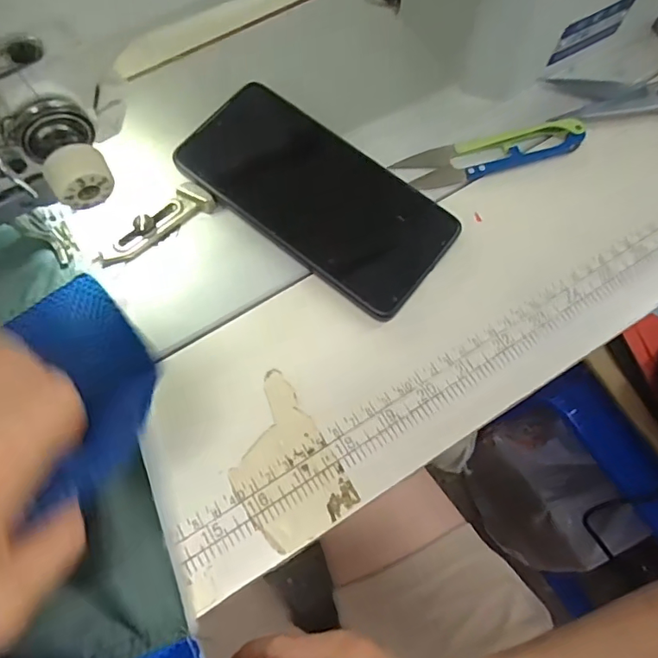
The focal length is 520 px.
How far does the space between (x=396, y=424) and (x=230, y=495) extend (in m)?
0.092

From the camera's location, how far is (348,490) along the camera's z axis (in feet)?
0.860

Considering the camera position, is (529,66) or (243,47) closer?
(529,66)

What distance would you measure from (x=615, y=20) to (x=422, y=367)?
0.806 ft

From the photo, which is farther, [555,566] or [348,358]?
[555,566]

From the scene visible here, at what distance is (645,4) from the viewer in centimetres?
31.8

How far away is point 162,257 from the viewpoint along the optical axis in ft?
0.996

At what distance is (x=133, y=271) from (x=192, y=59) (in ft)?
0.519

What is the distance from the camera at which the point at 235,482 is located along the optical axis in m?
0.262

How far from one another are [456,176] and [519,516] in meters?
0.608

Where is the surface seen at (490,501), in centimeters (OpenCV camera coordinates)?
(24.9, 26.5, 79.7)

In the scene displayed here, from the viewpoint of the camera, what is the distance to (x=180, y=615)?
0.238 meters

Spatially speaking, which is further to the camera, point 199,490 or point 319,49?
point 319,49

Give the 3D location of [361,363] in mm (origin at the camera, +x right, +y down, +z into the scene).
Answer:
(18, 19, 283)

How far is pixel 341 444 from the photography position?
0.882 ft

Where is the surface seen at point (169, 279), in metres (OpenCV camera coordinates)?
(-0.092, -0.029, 0.299)

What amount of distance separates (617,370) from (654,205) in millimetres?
245

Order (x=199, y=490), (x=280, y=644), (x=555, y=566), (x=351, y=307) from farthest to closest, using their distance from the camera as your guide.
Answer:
(x=555, y=566), (x=351, y=307), (x=199, y=490), (x=280, y=644)

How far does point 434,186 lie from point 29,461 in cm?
25.5

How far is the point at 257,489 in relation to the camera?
0.857ft

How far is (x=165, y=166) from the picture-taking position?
0.318 meters

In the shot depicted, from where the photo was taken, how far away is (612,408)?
1.693 feet

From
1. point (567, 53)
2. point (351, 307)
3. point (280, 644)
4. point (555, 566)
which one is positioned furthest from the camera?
point (555, 566)
